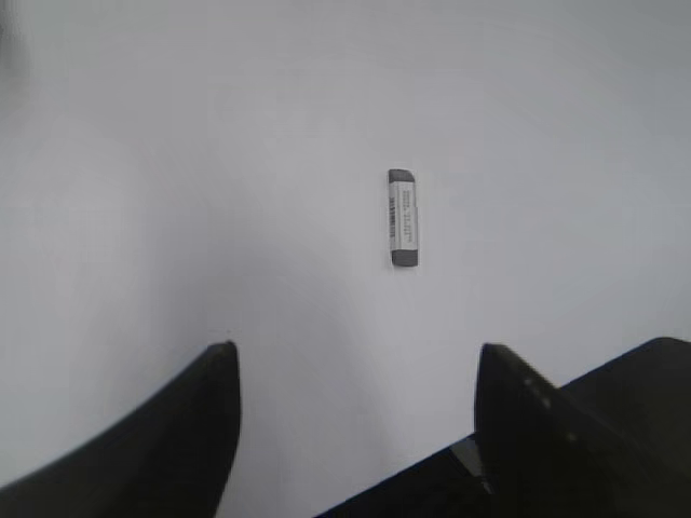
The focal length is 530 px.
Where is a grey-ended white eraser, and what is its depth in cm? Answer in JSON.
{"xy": [402, 180], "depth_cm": 34.0}
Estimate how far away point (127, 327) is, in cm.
28.5
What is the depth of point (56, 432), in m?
0.27
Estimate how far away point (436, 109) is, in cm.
36.5
